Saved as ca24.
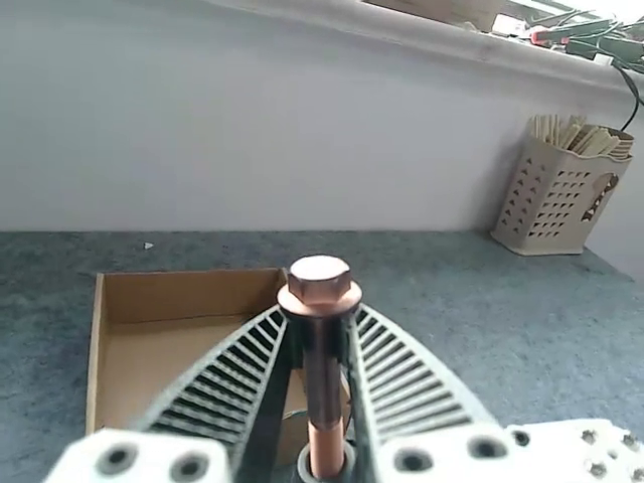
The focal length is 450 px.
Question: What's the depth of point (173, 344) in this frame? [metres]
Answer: 0.359 meters.

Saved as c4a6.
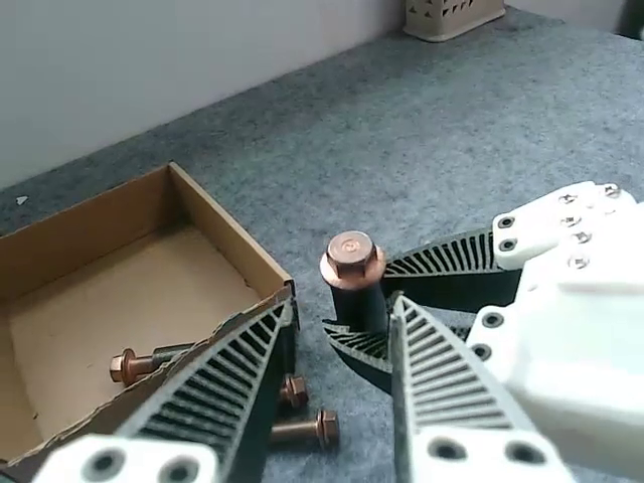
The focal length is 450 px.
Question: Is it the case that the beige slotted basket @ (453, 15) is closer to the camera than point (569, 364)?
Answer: No.

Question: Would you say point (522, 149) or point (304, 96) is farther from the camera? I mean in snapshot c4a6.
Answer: Point (304, 96).

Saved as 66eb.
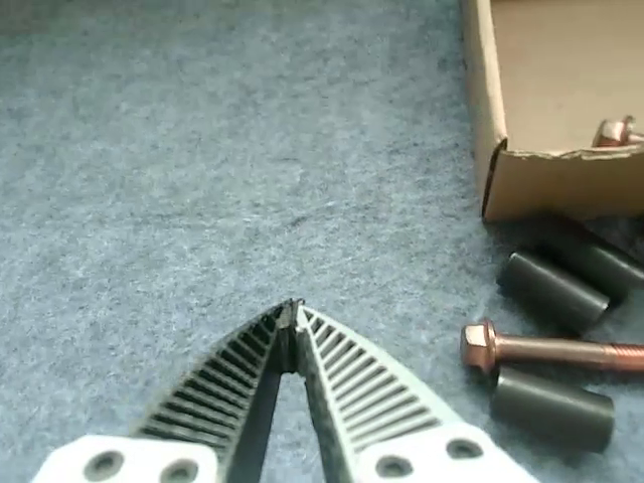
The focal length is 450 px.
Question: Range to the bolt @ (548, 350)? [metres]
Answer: 0.154 meters.

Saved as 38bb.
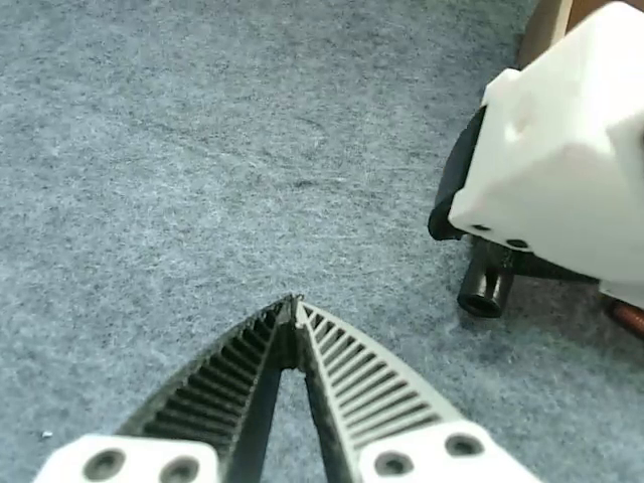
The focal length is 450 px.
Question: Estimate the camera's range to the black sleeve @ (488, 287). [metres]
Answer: 0.175 meters.

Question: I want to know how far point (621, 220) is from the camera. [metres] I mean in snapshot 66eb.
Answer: 0.180 meters.

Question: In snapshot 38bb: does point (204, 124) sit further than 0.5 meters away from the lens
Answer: No.

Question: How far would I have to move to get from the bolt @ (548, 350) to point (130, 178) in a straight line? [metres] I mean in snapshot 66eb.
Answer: 0.218 meters.

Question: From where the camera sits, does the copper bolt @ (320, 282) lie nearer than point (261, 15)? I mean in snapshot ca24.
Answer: Yes.

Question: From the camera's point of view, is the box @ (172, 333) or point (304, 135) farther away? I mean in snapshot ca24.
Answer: Point (304, 135).

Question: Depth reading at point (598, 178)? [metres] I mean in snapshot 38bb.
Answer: 0.081 meters.

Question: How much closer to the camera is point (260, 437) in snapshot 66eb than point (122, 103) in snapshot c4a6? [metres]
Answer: 0.345 meters.

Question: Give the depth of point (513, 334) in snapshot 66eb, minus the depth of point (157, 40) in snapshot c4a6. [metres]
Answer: -0.262 meters.

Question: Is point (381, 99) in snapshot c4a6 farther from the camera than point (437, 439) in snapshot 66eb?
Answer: Yes.

